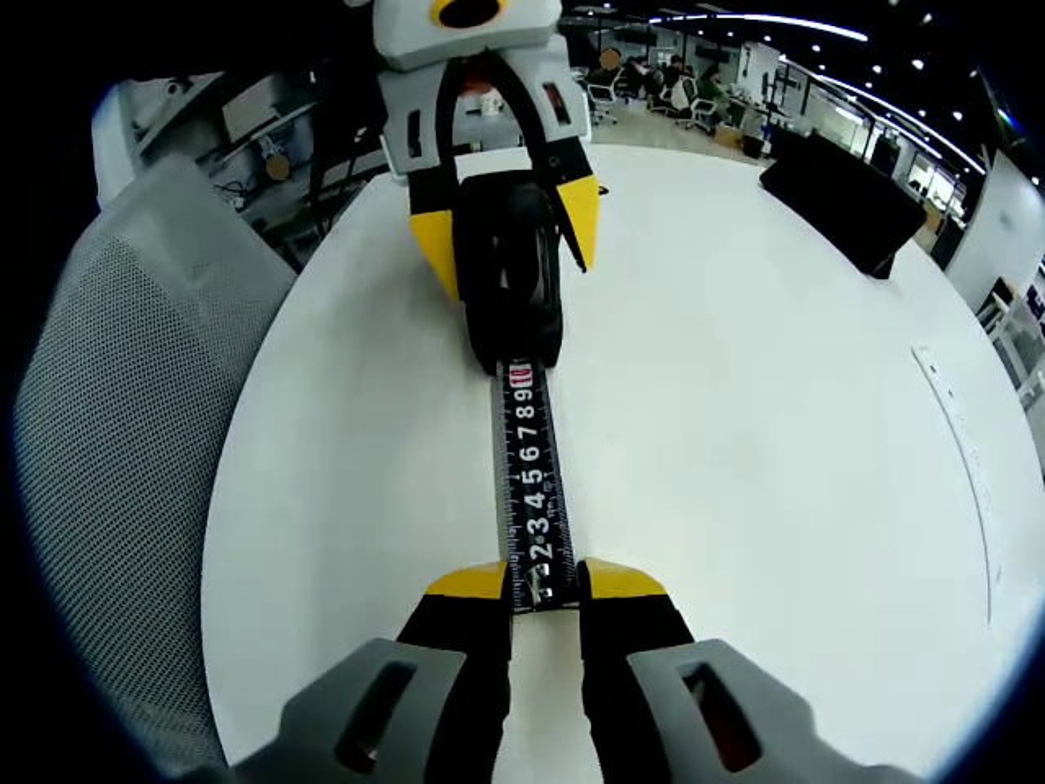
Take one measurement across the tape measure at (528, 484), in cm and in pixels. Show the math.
Actual size ≈ 2.3 cm
Opposite edges: (503, 488), (560, 481)
Size in the image = √((560 - 503)² + (488 - 481)²) = 57 px
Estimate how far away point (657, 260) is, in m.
0.230
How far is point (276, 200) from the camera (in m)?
0.802
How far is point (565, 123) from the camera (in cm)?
12.1
